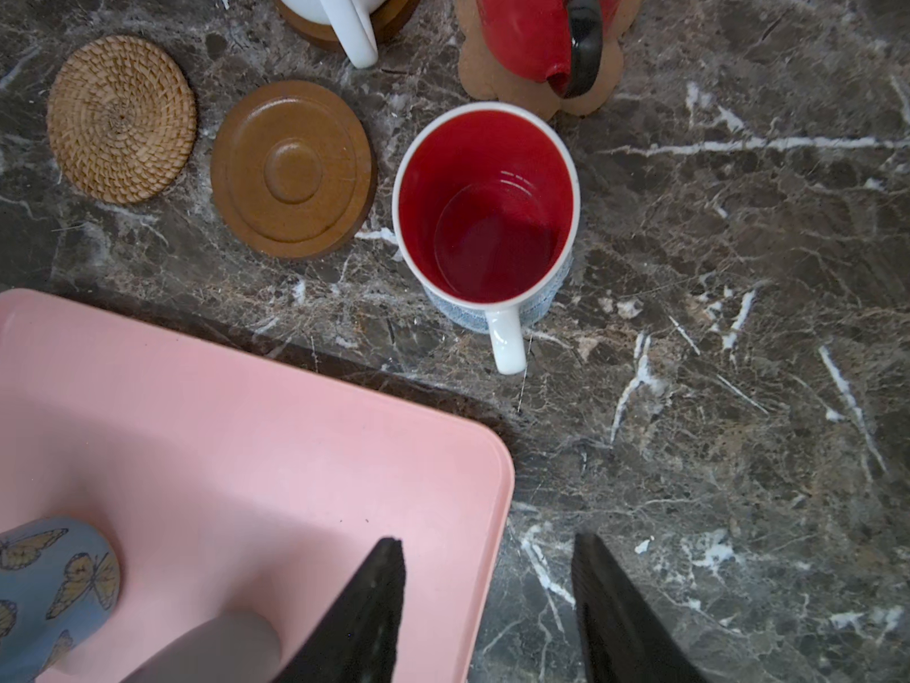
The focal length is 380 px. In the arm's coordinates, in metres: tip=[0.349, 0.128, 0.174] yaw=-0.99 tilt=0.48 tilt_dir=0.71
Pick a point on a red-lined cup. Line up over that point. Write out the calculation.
Red-lined cup: pixel (484, 206)
Going straight down, the gripper lands at: (502, 422)
Error right in the picture ≈ -0.011 m
Error up in the picture ≈ 0.132 m
Picture right, in the arm's axes = (cos(yaw), sin(yaw)) = (cos(-0.99), sin(-0.99)) = (0.549, -0.836)
Picture up, in the arm's axes = (-sin(yaw), cos(yaw)) = (0.836, 0.549)
Move = error right · picture right + error up · picture up = -0.011 · (0.549, -0.836) + 0.132 · (0.836, 0.549) = (0.104, 0.082) m
Goal = tip + move = (0.349, 0.128) + (0.104, 0.082) = (0.453, 0.210) m
Length of the move = √(0.104² + 0.082²) = 0.132 m
Lined up before moving (within 0.02 m)? 0.132 ≥ 0.02, so no
